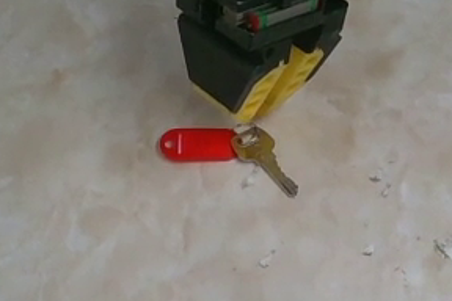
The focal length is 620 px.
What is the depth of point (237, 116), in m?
0.34
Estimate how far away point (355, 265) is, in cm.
32.6
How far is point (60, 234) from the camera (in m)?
0.35
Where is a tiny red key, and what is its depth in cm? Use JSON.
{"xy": [182, 145], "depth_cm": 36.2}
